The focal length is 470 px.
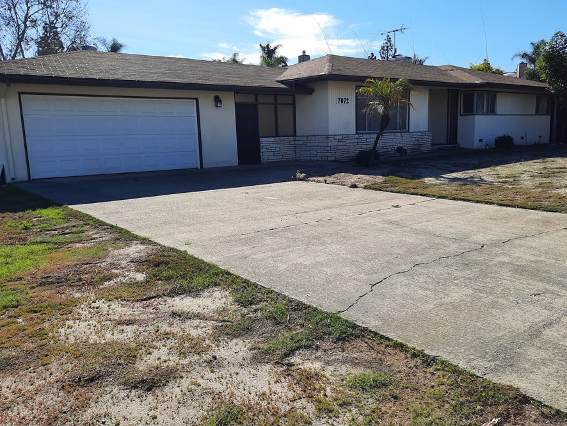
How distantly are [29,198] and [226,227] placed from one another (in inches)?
221

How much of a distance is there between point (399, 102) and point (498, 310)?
11961mm

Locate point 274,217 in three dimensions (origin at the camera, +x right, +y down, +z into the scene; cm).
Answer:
(-14, 7, 787)

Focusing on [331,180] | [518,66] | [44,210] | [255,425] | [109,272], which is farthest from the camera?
[518,66]

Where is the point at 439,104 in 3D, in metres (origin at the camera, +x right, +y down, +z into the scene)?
(7.37, -5.11, 21.86)

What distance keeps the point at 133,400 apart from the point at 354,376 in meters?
1.34

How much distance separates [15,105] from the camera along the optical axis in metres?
12.6

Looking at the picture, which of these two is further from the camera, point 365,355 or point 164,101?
point 164,101

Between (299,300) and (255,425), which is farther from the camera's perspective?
(299,300)

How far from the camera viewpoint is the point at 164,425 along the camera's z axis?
2.54 meters

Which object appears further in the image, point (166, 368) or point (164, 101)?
point (164, 101)

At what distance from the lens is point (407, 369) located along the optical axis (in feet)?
9.85

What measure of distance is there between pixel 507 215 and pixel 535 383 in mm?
5513

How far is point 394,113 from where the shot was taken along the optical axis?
18946 mm

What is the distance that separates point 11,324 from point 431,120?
21132 mm

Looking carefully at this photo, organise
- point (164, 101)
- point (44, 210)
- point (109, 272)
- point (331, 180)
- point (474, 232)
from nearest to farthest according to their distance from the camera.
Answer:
point (109, 272)
point (474, 232)
point (44, 210)
point (331, 180)
point (164, 101)

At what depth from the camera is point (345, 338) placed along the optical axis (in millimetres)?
3449

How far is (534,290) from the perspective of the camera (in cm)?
425

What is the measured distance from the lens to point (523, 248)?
5.67 m

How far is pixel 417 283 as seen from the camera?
4.51 m

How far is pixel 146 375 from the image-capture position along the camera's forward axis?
301 cm

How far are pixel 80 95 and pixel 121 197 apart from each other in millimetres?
4991

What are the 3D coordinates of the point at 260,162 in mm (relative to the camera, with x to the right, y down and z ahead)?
(-897, -1953, 18048)
